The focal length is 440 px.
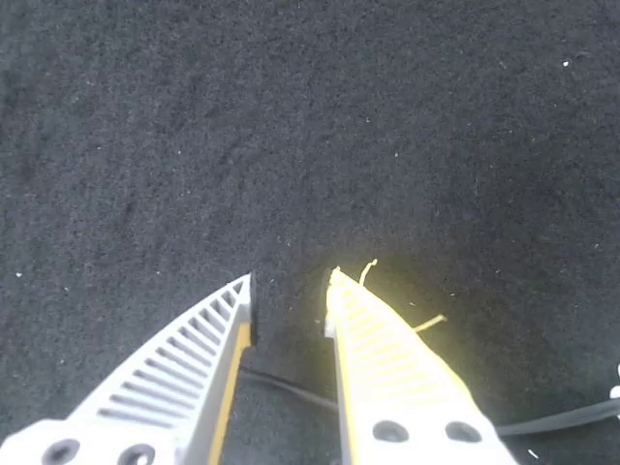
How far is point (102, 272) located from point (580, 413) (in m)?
0.175

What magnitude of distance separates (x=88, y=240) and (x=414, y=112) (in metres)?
0.137

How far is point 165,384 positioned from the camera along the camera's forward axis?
0.288 feet

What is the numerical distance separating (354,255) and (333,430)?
0.061m

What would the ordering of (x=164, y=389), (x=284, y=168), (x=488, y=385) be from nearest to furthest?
1. (x=164, y=389)
2. (x=488, y=385)
3. (x=284, y=168)

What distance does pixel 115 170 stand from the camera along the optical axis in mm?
174

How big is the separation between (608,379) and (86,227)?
19.6cm

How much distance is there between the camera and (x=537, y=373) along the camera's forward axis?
6.05 inches

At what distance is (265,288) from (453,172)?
86mm

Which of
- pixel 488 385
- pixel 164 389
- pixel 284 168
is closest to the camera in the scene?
pixel 164 389

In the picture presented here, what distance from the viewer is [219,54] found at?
0.621 ft

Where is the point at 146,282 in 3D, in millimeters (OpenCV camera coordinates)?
(-56, 20, 161)

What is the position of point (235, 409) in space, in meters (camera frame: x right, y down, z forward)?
(-0.022, 0.062, 0.151)

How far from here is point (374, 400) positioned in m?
0.086

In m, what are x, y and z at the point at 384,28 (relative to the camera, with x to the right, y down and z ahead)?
(0.037, -0.087, 0.194)

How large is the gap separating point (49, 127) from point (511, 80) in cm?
19.1

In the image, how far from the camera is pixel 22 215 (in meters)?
0.169

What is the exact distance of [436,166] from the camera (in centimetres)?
17.5

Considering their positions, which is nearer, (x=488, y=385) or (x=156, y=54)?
(x=488, y=385)

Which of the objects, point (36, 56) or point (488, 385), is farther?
point (36, 56)

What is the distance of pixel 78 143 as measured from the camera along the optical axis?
0.177 m

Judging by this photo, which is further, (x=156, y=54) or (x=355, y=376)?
(x=156, y=54)

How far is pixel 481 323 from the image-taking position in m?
0.158
